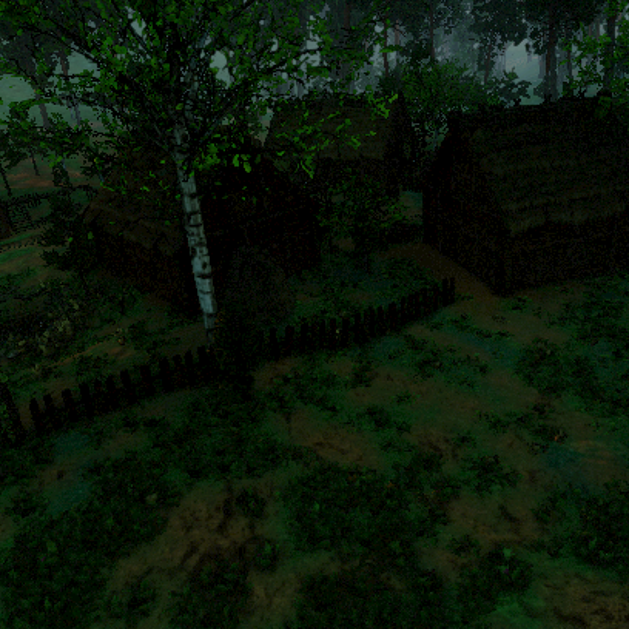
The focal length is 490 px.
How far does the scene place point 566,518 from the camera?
12155 millimetres

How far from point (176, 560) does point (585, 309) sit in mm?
18035

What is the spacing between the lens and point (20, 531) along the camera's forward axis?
40.8ft

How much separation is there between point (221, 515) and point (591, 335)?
1511cm

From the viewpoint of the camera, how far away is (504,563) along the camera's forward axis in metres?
10.9

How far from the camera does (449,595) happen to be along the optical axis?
10210 mm

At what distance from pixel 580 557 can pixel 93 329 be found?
22.2 meters

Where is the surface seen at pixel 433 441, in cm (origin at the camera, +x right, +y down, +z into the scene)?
(354, 365, 1520)

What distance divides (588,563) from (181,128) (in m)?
14.9

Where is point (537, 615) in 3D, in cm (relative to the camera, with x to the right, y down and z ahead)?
(401, 533, 966)

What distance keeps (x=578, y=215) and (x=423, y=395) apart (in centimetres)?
1184

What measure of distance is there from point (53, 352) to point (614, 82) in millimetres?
27876

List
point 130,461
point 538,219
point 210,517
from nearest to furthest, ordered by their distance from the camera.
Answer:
1. point 210,517
2. point 130,461
3. point 538,219

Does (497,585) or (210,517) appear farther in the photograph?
(210,517)

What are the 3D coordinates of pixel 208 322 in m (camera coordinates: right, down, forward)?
(-3.71, 0.20, 17.54)

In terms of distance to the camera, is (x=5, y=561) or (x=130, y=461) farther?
(x=130, y=461)

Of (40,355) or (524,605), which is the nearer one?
(524,605)

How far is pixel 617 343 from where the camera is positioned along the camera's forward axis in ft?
61.2

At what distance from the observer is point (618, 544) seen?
36.8ft

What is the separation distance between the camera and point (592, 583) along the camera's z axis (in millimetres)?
10246

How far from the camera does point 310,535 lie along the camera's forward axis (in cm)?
1175

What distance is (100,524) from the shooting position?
12.3 metres

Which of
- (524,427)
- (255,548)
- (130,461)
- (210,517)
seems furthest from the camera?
(524,427)
